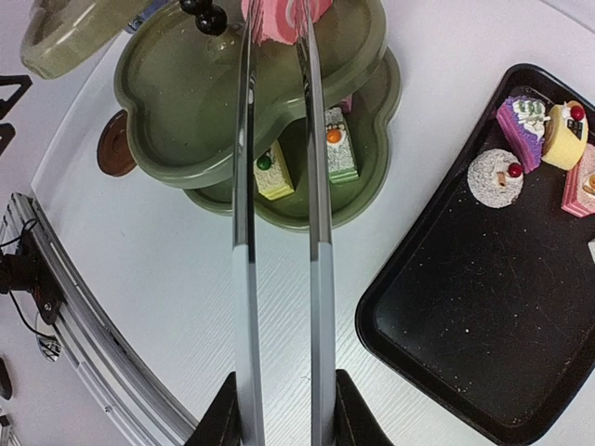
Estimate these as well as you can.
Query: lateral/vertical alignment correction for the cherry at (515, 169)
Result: right by 20 centimetres, up by 3 centimetres
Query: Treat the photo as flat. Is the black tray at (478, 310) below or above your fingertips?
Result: above
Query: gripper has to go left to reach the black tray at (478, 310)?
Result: no
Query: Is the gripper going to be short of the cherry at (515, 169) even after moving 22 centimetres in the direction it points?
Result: no
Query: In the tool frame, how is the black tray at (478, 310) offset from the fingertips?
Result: right by 18 centimetres, down by 10 centimetres, forward by 13 centimetres
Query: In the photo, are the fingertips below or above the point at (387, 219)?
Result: below
